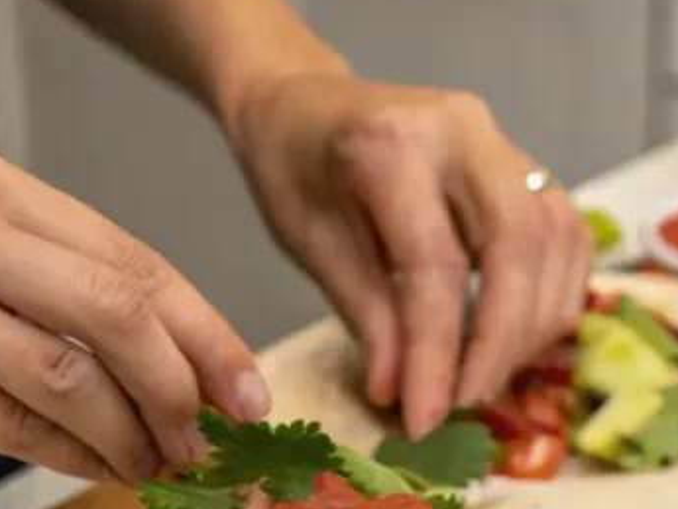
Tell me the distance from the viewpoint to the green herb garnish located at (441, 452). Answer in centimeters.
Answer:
The green herb garnish located at (441, 452) sits about 82.4 cm away.
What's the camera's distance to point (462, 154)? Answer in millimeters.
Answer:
861 mm.
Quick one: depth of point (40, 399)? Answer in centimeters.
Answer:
Depth: 71.8 cm.
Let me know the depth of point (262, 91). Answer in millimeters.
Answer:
Somewhere near 909 mm.
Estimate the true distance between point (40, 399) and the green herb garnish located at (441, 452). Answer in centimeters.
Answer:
Best guess: 14.2 cm.
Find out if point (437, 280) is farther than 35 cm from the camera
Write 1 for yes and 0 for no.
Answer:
1
